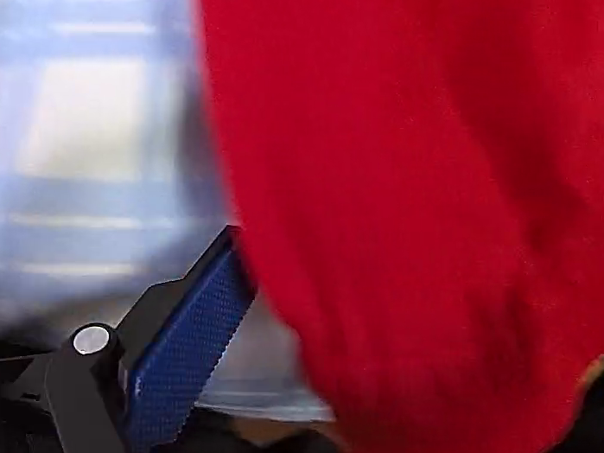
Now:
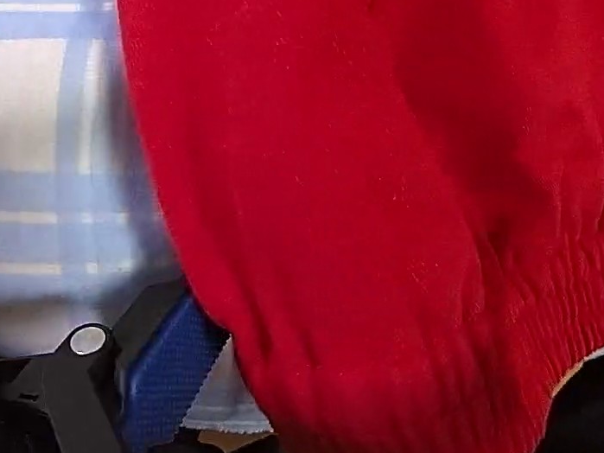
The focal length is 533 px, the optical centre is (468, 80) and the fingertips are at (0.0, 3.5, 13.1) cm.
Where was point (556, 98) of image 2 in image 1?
[589, 108]
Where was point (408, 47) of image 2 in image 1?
[457, 62]
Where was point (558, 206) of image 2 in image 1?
[590, 210]
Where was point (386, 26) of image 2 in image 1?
[439, 43]
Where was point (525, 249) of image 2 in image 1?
[562, 250]
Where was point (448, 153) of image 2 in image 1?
[493, 161]
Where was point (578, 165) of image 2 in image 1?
out of view
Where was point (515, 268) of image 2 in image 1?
[553, 267]
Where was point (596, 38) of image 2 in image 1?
out of view
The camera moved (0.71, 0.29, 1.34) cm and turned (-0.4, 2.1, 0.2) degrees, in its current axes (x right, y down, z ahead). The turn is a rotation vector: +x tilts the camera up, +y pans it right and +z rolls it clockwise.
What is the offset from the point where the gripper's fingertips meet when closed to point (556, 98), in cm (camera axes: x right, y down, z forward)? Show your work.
In image 1: (589, 108)
Lens distortion: too large to triangulate
Estimated depth ≈ 15.2 cm
Right of the camera = (x - centre x) × depth / focal length = (556 - 468) × 15.2 / 533 = 2.5 cm
Down from the camera = (y - centre y) × depth / focal length = (98 - 80) × 15.2 / 533 = 0.5 cm
Offset = (right, down, depth) - fingertips = (2.5, 0.5, 15.2) - (0.0, 3.5, 13.1) = (2.5, -3.0, 2.1) cm
Between the fingers? no
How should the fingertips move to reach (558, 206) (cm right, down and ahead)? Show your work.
In image 1: (590, 210)
Lens distortion: too large to triangulate
Estimated depth ≈ 15.5 cm
Right of the camera = (x - centre x) × depth / focal length = (558 - 468) × 15.5 / 533 = 2.6 cm
Down from the camera = (y - centre y) × depth / focal length = (206 - 80) × 15.5 / 533 = 3.7 cm
Offset = (right, down, depth) - fingertips = (2.6, 3.7, 15.5) - (0.0, 3.5, 13.1) = (2.6, 0.2, 2.4) cm
Between the fingers? no
